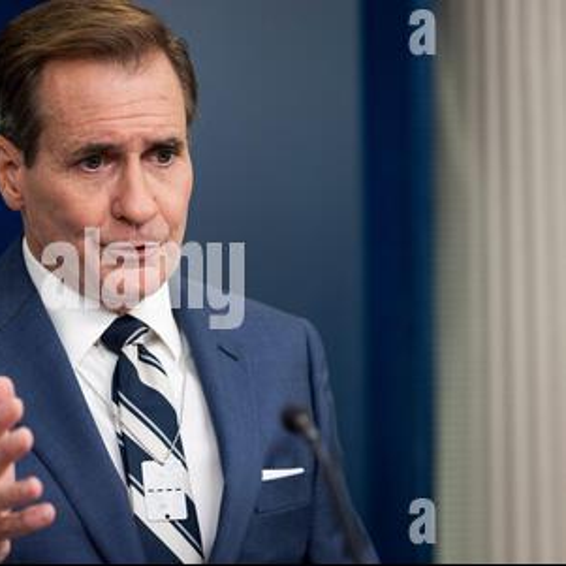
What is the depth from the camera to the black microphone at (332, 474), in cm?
409.5
